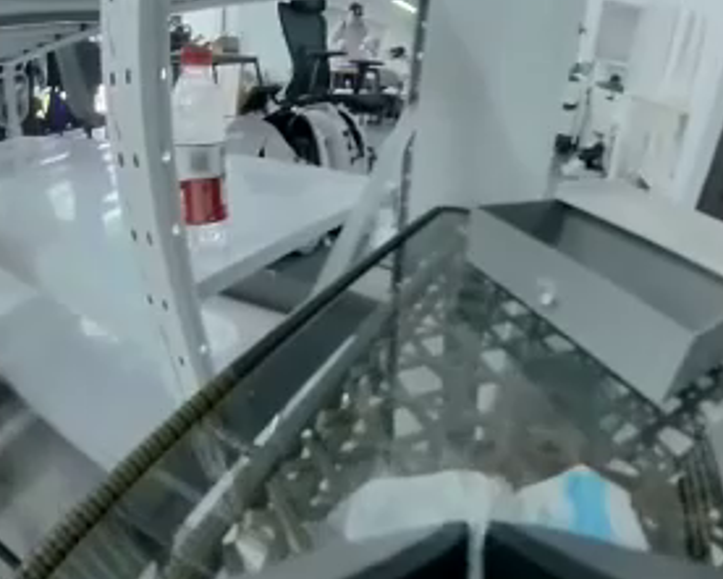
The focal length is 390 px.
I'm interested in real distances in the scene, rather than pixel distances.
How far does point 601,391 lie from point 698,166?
96.36 inches

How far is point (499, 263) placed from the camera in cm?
35.1

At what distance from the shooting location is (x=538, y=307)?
312 millimetres

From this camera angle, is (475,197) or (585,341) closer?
(585,341)

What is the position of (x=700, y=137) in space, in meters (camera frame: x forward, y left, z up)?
(1.668, -1.837, 0.936)

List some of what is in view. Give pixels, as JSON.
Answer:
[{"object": "crumpled white-and-blue wad", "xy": [522, 512]}, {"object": "grey open-topped box", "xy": [614, 294]}]

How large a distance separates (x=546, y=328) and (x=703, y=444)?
0.150 m

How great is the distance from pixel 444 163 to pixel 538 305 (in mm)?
317

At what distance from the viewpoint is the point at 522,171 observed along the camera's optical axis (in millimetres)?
539

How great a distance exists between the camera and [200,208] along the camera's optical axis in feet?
1.514

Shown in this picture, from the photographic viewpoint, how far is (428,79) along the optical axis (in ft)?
1.733

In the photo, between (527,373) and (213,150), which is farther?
(213,150)

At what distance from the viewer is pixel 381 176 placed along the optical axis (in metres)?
0.593

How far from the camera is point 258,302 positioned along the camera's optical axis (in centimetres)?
104.7

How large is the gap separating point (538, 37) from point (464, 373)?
19.69 inches

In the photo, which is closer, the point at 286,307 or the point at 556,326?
the point at 556,326

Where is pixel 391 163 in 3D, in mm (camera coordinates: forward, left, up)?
(581, -40, 186)

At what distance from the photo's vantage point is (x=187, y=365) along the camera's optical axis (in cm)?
36.7
